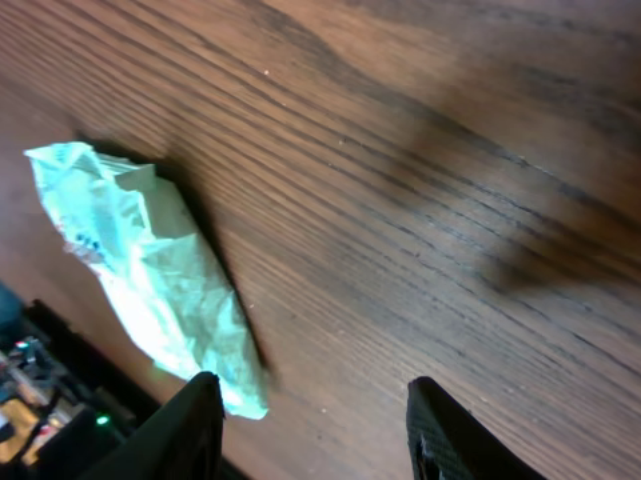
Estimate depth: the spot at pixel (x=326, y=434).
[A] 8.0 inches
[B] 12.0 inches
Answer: [A] 8.0 inches
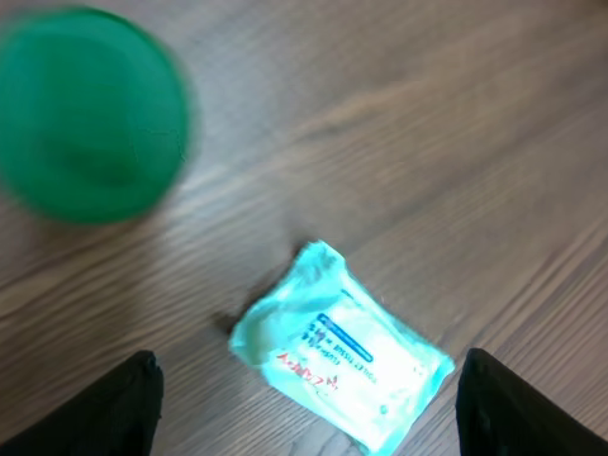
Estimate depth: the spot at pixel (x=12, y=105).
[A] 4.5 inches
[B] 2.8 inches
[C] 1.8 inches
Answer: [A] 4.5 inches
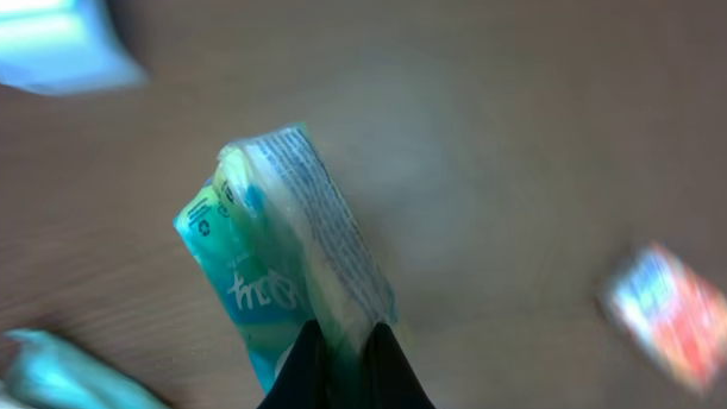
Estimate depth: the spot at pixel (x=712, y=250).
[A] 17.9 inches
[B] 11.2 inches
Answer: [B] 11.2 inches
